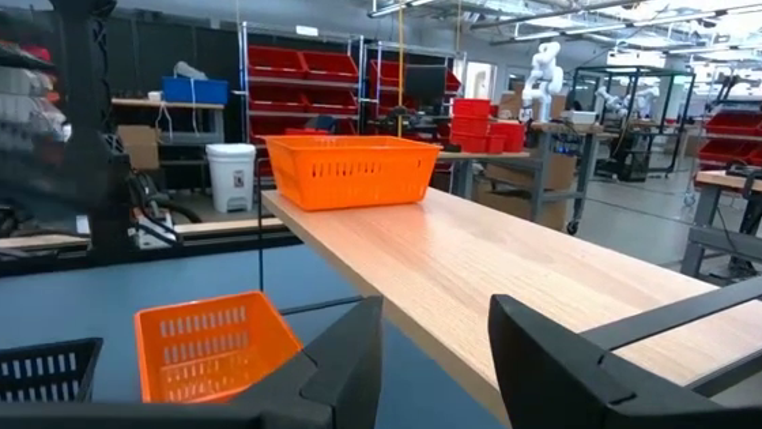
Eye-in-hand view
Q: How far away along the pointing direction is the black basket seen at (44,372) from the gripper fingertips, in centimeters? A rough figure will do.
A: around 18 cm
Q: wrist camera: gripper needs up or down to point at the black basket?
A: down
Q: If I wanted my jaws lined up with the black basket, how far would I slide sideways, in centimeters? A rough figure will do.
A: 28 cm to the left
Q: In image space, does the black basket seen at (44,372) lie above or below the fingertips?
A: below
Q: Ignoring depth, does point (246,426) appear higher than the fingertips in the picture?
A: no
